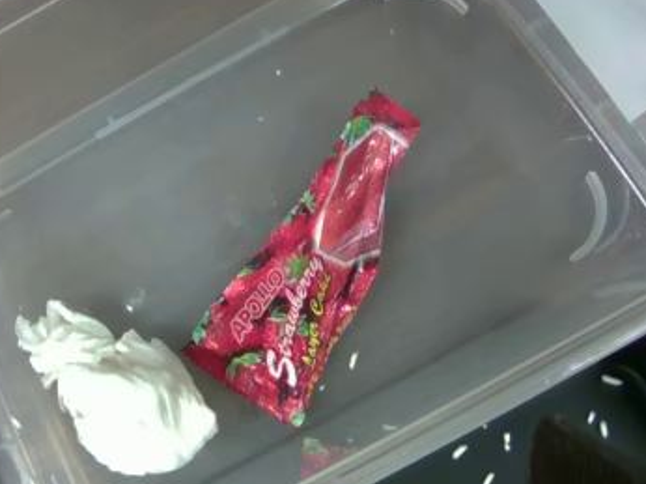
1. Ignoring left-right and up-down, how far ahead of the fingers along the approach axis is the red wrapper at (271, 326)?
Around 13.4 centimeters.
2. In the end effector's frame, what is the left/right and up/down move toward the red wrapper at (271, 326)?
Right 1.4 centimeters / down 7.0 centimeters.
